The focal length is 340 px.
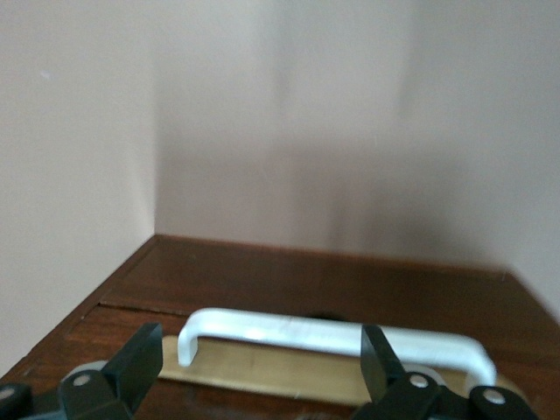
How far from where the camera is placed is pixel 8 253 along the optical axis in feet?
1.246

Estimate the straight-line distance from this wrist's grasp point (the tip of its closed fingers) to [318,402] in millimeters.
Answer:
47

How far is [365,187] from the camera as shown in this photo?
30.1cm

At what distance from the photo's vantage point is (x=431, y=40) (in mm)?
251

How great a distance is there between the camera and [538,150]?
0.896ft

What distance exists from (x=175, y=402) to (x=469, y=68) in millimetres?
297

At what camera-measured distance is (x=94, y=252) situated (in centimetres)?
36.5

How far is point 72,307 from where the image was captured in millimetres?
401

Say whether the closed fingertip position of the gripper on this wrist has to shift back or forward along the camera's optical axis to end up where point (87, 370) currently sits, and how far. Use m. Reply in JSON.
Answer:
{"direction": "back", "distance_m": 0.054}

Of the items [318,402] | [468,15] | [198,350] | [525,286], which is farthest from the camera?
[525,286]

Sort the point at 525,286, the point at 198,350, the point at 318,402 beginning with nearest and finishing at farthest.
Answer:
the point at 318,402 → the point at 198,350 → the point at 525,286

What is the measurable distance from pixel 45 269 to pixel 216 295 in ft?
0.833

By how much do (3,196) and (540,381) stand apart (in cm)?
48.0

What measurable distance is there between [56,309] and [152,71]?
31.1 cm

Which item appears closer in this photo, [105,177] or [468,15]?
[468,15]

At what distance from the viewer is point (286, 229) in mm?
326

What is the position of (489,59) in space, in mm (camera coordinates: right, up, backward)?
(155, 115, -252)

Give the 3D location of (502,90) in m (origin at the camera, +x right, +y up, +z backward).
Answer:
(0.169, 0.095, -0.259)

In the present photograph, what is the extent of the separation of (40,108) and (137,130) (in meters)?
0.093

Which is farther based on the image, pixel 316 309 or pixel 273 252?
pixel 273 252

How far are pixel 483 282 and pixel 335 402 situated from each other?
19.1 centimetres

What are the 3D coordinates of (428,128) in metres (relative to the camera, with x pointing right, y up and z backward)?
(0.119, 0.070, -0.276)

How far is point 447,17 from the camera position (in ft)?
0.801

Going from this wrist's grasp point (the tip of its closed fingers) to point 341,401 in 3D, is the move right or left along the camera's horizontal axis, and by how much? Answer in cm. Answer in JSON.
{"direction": "right", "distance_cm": 4.1}

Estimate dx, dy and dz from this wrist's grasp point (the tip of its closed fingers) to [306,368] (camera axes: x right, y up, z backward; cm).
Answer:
(2.4, -2.6, -2.7)

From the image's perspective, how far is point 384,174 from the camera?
0.295 m

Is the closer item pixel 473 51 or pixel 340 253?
pixel 473 51
